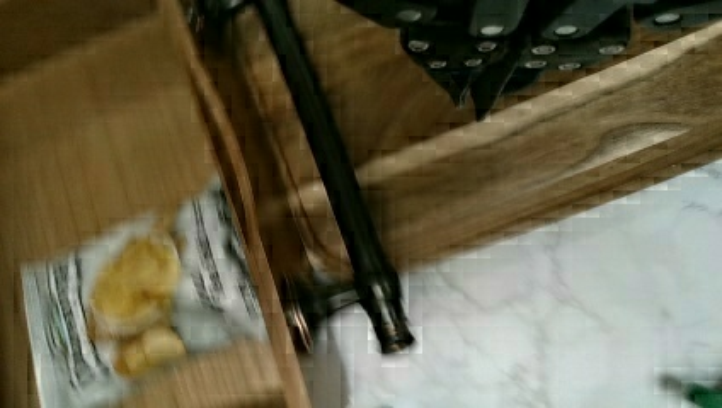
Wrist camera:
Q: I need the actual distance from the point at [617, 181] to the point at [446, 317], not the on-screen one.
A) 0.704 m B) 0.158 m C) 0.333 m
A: B
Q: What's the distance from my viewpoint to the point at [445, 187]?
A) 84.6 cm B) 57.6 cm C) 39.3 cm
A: C
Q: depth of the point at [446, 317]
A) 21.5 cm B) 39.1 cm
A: B
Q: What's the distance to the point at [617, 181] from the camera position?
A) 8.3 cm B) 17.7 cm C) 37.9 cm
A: C
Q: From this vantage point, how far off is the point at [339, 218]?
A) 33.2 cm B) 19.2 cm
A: A
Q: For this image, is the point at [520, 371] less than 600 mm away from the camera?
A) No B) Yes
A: B
